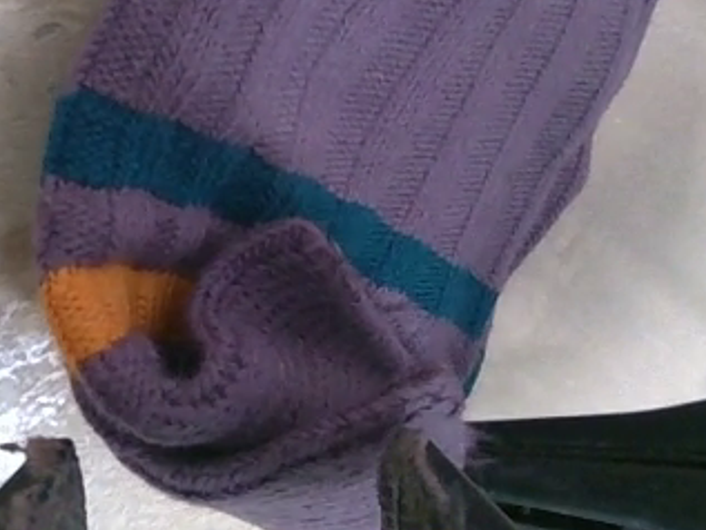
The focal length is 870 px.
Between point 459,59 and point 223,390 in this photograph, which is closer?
point 223,390

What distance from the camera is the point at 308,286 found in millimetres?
107

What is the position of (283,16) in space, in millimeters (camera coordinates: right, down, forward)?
(-9, -32, 109)

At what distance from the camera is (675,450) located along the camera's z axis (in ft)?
0.45

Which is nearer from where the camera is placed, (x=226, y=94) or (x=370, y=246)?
(x=226, y=94)

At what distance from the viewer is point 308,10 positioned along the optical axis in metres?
0.11

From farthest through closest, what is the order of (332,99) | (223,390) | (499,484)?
(499,484) → (332,99) → (223,390)

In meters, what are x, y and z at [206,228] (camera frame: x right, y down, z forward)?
(-0.019, -0.005, 0.108)

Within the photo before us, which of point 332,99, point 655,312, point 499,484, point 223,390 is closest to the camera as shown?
point 223,390

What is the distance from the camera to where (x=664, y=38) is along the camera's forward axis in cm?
18.4

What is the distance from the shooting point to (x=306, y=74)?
4.56 inches

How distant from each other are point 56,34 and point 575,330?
0.466ft

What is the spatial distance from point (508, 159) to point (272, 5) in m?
0.06

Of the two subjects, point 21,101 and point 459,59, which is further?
point 459,59

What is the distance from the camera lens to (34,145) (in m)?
0.10

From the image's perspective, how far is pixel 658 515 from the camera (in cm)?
13.3

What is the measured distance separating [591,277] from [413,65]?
0.09 meters

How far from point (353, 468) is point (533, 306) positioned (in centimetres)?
9.0

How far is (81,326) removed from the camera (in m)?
0.09

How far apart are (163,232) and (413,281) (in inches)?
2.13

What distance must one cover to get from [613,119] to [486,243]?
45mm

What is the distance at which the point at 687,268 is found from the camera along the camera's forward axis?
0.23m

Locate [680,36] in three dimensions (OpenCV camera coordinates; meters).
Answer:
(0.067, -0.048, 0.188)
